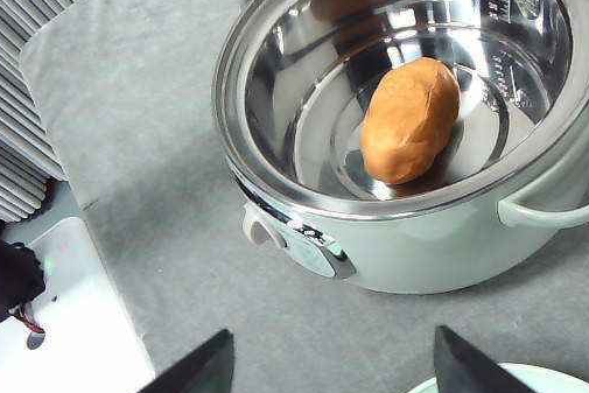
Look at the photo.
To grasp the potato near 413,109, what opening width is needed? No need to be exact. ~6 cm.
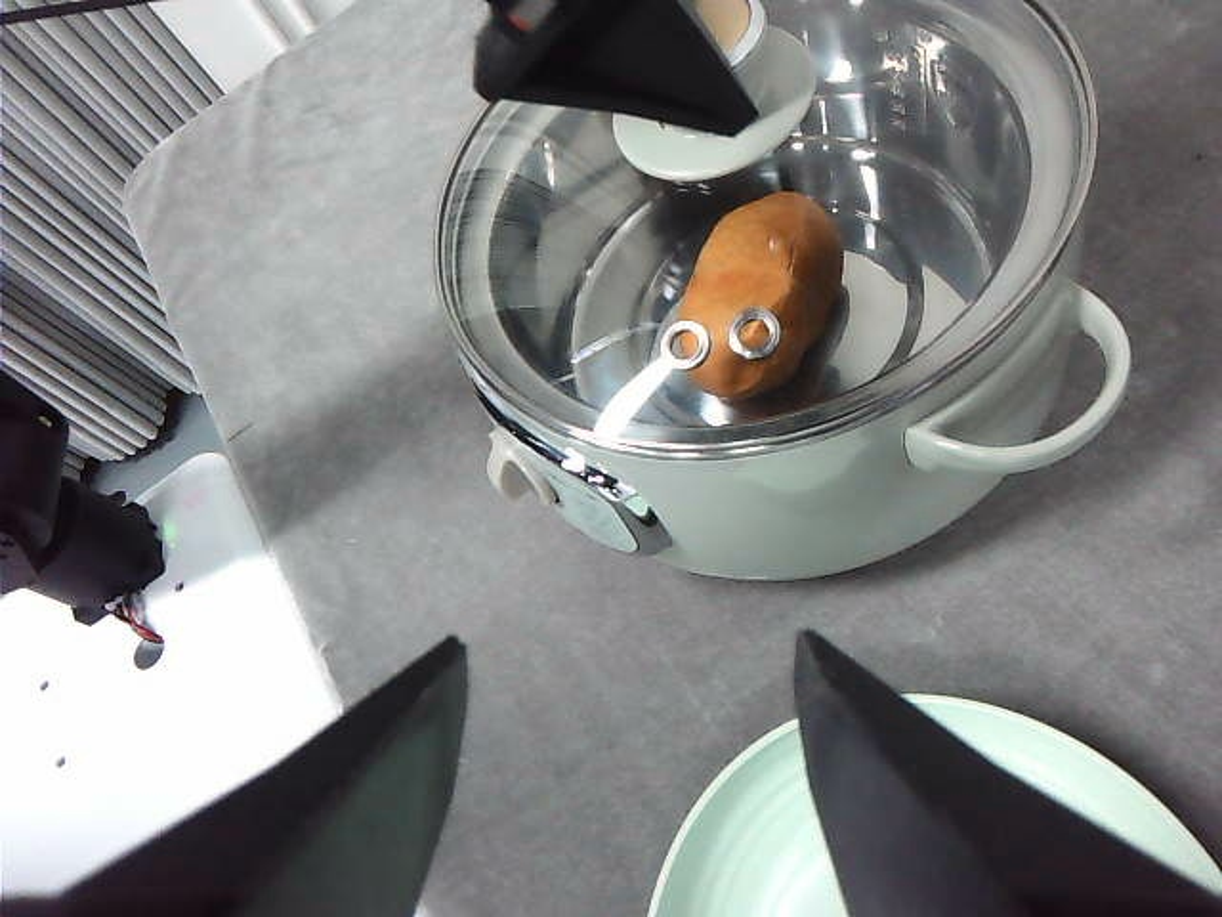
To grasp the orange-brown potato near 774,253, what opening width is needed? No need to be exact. ~6 cm.
